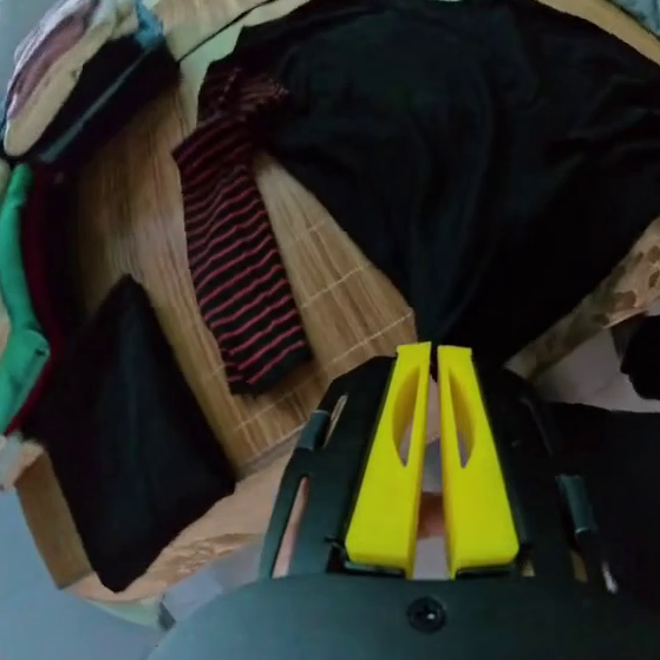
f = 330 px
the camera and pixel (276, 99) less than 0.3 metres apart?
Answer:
no
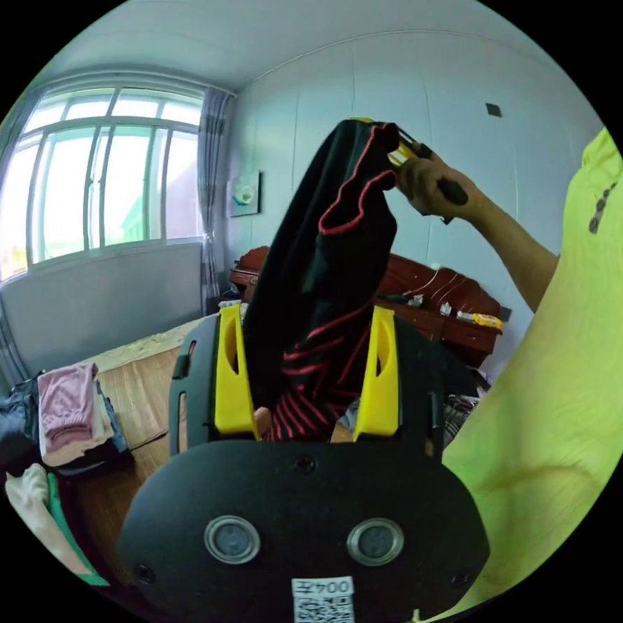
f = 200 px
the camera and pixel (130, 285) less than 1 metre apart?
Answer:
no
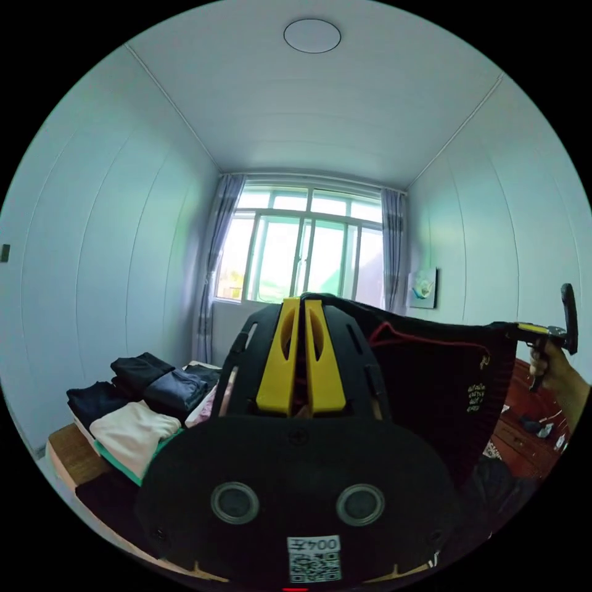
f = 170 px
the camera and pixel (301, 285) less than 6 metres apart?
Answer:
yes
